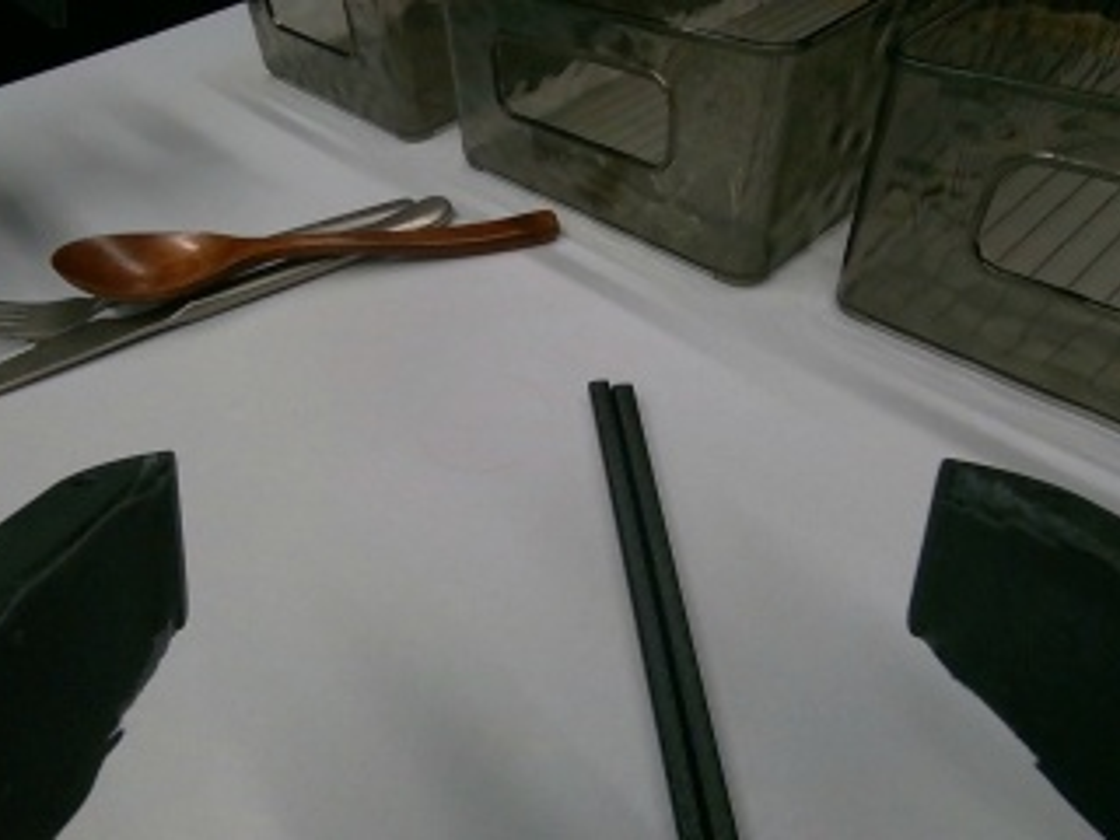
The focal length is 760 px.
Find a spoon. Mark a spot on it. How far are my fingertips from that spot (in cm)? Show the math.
Where the fingertips would meet: at (528, 464), depth ≈ 11.2 cm
Spoon: at (127, 267), depth ≈ 27.1 cm
Forward = object depth - fingertip depth = 27.1 - 11.2 = 15.9 cm
Right of the fingertips ≈ -13.0 cm
Down from the fingertips ≈ -6.1 cm
Distance = sqrt(forward^2 + right^2 + down^2) = sqrt(15.9^2 + (-13.0)^2 + (-6.1)^2) = 21.4 cm
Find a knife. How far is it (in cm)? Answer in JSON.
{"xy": [106, 334], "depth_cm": 27.5}
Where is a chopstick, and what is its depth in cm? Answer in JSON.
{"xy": [673, 666], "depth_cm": 16.1}
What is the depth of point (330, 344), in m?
0.26
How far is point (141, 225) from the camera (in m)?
0.34
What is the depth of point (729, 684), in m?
0.16
